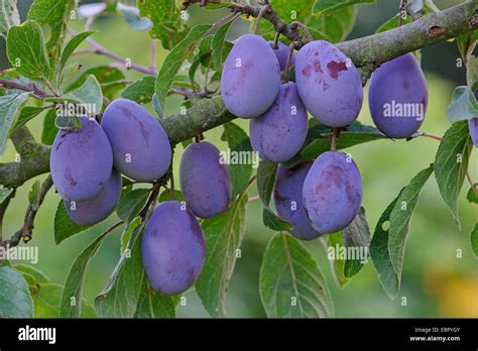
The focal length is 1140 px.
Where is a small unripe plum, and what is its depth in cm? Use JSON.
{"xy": [172, 248], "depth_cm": 51.0}
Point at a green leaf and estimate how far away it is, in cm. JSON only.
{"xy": [221, 255], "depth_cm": 58.5}
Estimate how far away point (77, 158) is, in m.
0.48
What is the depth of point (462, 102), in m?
0.48
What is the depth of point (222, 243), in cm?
58.5
